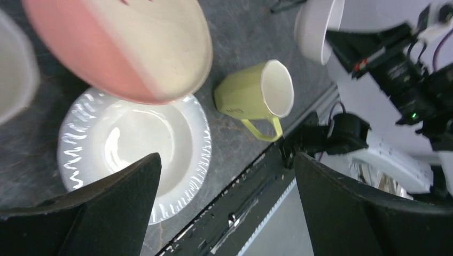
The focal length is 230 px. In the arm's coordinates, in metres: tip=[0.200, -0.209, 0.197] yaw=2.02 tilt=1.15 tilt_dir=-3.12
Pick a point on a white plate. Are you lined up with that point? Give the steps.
White plate: at (133, 144)
Where the gripper would land if lowered straight down: (125, 155)
Error right in the picture: about 0.007 m
Error up in the picture: about 0.014 m
Picture right, in the arm's axes = (cos(yaw), sin(yaw)) = (cos(2.02), sin(2.02)) = (-0.434, 0.901)
Picture up, in the arm's axes = (-sin(yaw), cos(yaw)) = (-0.901, -0.434)
Move = error right * picture right + error up * picture up = 0.007 * (-0.434, 0.901) + 0.014 * (-0.901, -0.434) = (-0.016, 0.000) m
New position = tip + move = (0.200, -0.209) + (-0.016, 0.000) = (0.184, -0.209) m
Distance to move = sqrt((-0.016)^2 + 0.000^2) = 0.016 m
Lined up (within 0.02 m)? 0.016 < 0.02, so yes
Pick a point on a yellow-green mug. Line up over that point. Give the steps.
Yellow-green mug: at (256, 93)
Where the gripper would land if lowered straight down: (125, 155)
Error right in the picture: about 0.133 m
Error up in the picture: about 0.080 m
Picture right, in the arm's axes = (cos(yaw), sin(yaw)) = (cos(2.02), sin(2.02)) = (-0.434, 0.901)
Picture up, in the arm's axes = (-sin(yaw), cos(yaw)) = (-0.901, -0.434)
Move = error right * picture right + error up * picture up = 0.133 * (-0.434, 0.901) + 0.080 * (-0.901, -0.434) = (-0.130, 0.085) m
New position = tip + move = (0.200, -0.209) + (-0.130, 0.085) = (0.070, -0.124) m
Distance to move = sqrt((-0.130)^2 + 0.085^2) = 0.155 m
Lined up before moving (within 0.02 m)? 0.155 >= 0.02, so no
